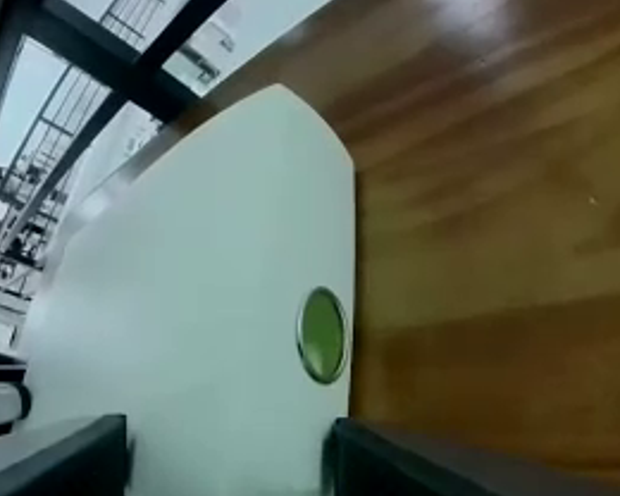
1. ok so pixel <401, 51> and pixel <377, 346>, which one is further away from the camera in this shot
Pixel <401, 51>.
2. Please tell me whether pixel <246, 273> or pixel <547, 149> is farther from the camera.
Pixel <547, 149>.
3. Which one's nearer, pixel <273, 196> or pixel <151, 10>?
Pixel <273, 196>.
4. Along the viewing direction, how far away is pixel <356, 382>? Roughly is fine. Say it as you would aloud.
Thirteen centimetres.
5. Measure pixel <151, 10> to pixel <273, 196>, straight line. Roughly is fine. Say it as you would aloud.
Seven hundred five centimetres.
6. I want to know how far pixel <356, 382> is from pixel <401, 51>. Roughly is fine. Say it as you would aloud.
Seventeen centimetres.
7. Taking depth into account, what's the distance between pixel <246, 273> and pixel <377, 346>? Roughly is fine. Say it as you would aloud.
Six centimetres.
